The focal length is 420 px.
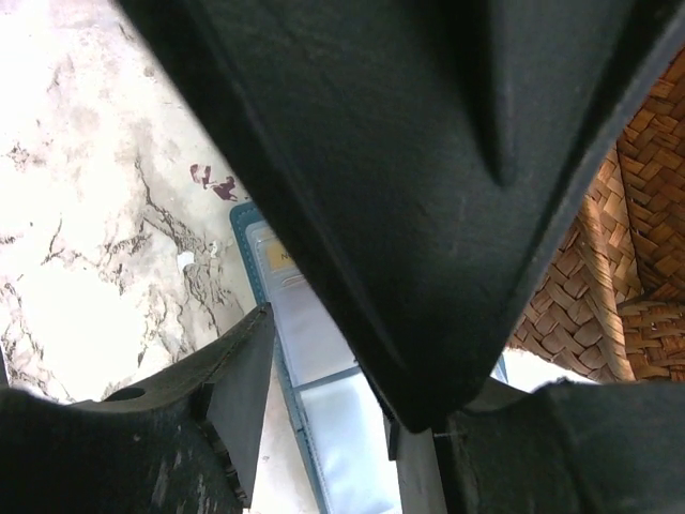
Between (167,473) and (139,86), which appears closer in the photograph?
(167,473)

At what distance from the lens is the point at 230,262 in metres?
0.179

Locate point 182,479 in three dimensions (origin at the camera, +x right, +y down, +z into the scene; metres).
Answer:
(-0.025, 0.034, 0.065)

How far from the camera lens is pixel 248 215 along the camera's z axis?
0.178m

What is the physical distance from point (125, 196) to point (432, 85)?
0.528 ft

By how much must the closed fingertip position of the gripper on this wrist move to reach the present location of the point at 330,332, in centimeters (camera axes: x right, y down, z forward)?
(-0.1, 1.3, 4.0)

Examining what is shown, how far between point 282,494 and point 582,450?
193 millimetres

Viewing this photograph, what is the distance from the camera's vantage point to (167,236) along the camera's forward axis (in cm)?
17.3

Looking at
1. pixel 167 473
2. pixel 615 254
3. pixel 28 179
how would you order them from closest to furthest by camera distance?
pixel 167 473, pixel 28 179, pixel 615 254

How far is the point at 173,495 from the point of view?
0.066m

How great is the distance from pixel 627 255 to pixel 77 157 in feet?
0.895

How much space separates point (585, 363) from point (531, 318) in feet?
0.108

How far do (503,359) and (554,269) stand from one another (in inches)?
2.70

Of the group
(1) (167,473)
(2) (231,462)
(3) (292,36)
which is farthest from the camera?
(2) (231,462)

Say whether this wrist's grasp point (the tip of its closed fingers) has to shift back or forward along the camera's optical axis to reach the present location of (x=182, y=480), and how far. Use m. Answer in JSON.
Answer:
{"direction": "back", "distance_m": 0.084}

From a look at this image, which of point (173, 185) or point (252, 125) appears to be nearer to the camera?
point (252, 125)

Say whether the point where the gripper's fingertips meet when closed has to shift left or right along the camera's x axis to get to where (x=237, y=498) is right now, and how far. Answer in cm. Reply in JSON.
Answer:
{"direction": "left", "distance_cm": 1.9}

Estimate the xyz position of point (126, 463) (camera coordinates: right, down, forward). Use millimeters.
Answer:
(-28, 26, 53)

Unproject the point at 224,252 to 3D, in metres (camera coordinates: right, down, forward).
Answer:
(-0.052, -0.003, 0.178)

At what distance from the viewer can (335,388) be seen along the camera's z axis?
0.192m

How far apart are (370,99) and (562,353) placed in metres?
0.172

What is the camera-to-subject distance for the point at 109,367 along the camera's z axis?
0.171 metres

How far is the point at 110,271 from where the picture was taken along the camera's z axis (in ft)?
0.552

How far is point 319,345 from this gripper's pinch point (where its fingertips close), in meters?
0.044

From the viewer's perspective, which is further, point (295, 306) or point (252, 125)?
point (295, 306)

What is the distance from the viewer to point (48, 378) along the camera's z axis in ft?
0.543

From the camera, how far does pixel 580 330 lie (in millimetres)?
162
